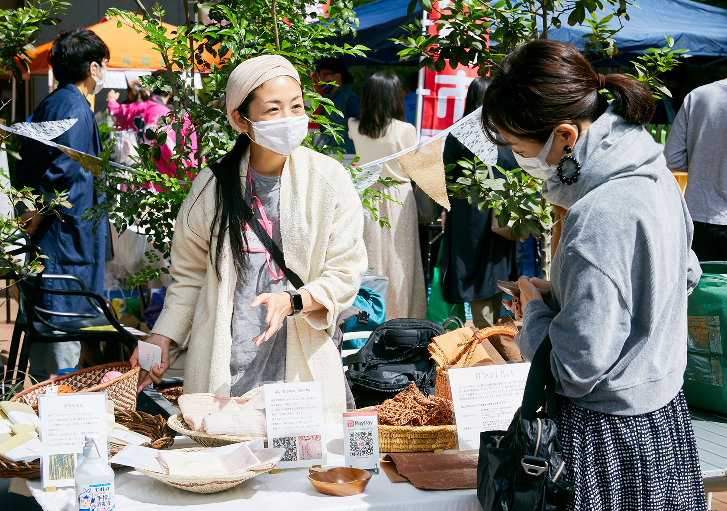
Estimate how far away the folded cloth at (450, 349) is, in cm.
248.6
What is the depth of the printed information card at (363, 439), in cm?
173.7
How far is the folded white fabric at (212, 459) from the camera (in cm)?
167.1
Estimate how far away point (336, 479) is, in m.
1.651
